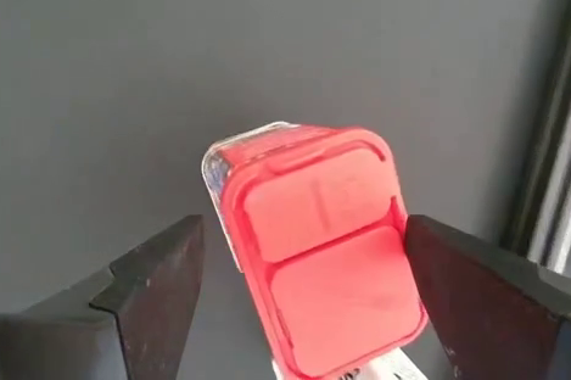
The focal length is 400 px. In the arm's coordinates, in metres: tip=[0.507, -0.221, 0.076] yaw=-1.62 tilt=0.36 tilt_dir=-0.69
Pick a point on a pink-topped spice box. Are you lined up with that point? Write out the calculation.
Pink-topped spice box: at (319, 246)
Spot straight below the gripper: (304, 230)
Error right in the picture ≈ 0.001 m
Error up in the picture ≈ -0.003 m
Picture right, in the arm's axes = (cos(yaw), sin(yaw)) = (cos(-1.62), sin(-1.62)) = (-0.049, -0.999)
Picture up, in the arm's axes = (-sin(yaw), cos(yaw)) = (0.999, -0.049)
Move = error right · picture right + error up · picture up = 0.001 · (-0.049, -0.999) + (-0.003) · (0.999, -0.049) = (-0.003, -0.001) m
Target = tip + move = (0.507, -0.221) + (-0.003, -0.001) = (0.504, -0.222) m
Length of the move = √((-0.003)² + (-0.001)²) = 0.003 m
Lined up (within 0.02 m)? 0.003 < 0.02, so yes
